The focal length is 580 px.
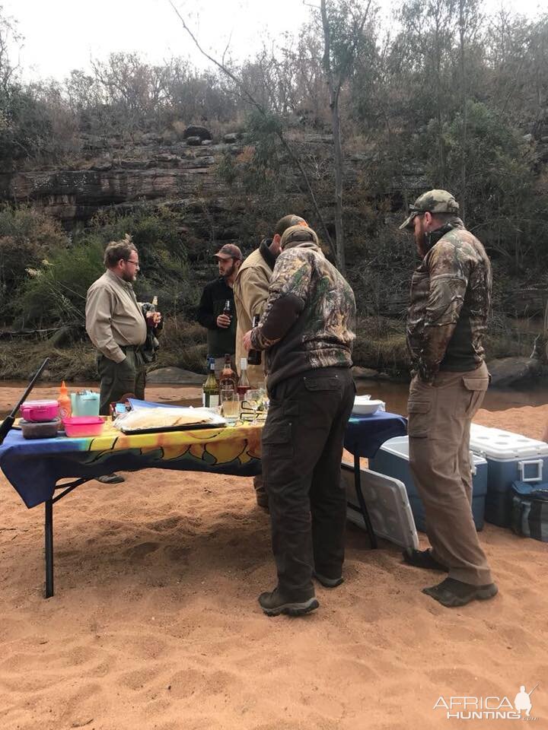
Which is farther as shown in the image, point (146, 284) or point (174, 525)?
point (146, 284)

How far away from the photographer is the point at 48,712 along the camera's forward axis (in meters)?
2.10

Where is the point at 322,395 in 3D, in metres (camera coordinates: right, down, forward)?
(0.22, 0.14, 2.66)

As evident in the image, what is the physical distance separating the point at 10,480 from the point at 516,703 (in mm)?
2346

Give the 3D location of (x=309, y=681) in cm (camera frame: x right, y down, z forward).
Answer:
(14, 122, 224)

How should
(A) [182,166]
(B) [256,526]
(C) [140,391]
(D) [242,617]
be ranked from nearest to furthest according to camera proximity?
(D) [242,617], (B) [256,526], (C) [140,391], (A) [182,166]

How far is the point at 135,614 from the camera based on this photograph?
2.79m

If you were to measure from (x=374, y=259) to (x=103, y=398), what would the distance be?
43.6 ft

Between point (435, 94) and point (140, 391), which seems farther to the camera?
point (435, 94)

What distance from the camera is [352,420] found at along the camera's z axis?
3.34 metres

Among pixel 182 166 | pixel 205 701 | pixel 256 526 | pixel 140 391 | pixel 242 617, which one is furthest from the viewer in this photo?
pixel 182 166

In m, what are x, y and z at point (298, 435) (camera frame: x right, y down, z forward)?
(0.11, 0.32, 2.66)

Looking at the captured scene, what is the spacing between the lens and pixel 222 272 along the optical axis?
5105 millimetres

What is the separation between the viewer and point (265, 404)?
3.40m

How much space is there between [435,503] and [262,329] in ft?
4.08

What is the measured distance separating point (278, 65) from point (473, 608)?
1970 cm

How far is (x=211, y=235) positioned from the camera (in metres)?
19.4

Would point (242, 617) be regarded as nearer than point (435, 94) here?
Yes

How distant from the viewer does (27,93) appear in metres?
23.2

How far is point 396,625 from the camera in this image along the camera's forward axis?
2.66 m

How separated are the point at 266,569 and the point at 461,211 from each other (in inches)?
566

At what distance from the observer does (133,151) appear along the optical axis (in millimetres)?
22406

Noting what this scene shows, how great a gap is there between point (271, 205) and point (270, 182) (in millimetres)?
774
